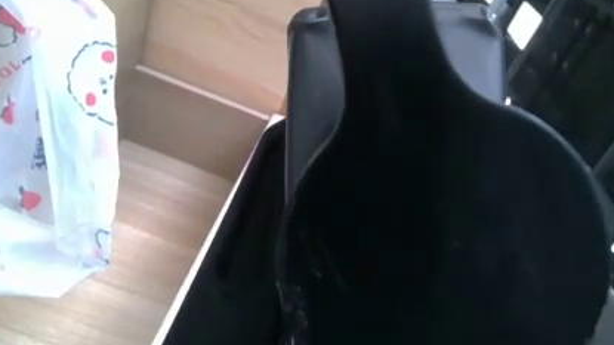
Input: Need the camera-distance difference: point (x=138, y=230) minus point (x=59, y=322). (Unit: mm) Tell me briefly.
Output: Point (x=138, y=230) is farther by 140mm.
Input: how far point (x=182, y=216) from point (x=138, y=230)
(Unit: mm) Tell me briefly.
Output: Around 70mm, point to point.
Input: Of point (x=64, y=317) and point (x=182, y=216), which lies nearer to the camera? Tell me briefly.
Output: Point (x=64, y=317), by the look of it.
Input: What is the distance between the camera and point (x=148, y=17)? (Unit: mm) Tell me briefly.
Output: Its depth is about 752mm.
Input: Report the depth value at point (x=71, y=151). (Unit: mm) Tell me briefly.
Output: Roughly 436mm.
Input: How far does point (x=93, y=62) lie from the point of view of this shot? (Unit: mm) Tell me briefly.
Output: About 402mm from the camera.
Input: Q: distance between point (x=71, y=151) and point (x=93, y=62)? (Unit: mm) Tell me briefly.
Output: Close to 86mm.
